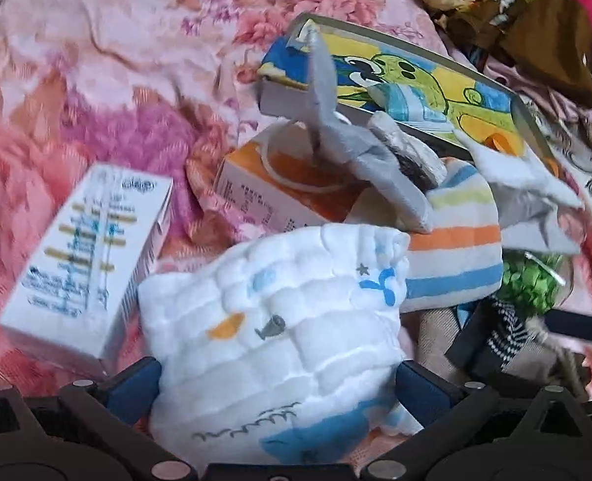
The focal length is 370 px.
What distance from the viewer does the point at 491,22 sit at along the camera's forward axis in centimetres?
50.0

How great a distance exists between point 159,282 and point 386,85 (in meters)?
0.319

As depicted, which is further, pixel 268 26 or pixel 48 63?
pixel 268 26

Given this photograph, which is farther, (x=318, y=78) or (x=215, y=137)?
(x=215, y=137)

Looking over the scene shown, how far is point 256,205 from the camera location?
0.211 meters

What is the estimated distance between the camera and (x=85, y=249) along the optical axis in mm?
154

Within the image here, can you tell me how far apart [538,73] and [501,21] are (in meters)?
0.123

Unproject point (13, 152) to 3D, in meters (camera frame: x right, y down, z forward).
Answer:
(-0.155, -0.054, 0.157)

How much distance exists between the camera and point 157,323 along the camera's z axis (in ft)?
0.438

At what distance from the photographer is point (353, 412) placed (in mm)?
128

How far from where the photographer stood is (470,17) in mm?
504

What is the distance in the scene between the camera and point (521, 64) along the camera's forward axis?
472mm

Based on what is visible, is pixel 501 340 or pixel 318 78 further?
pixel 501 340

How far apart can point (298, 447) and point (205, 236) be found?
127 millimetres

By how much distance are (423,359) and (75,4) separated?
1.480 feet

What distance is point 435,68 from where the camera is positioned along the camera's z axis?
0.487 m

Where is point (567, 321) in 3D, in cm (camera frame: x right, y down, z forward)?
(19.1, 5.1, 20.2)

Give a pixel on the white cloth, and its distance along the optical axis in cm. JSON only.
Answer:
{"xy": [276, 330], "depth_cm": 13.3}
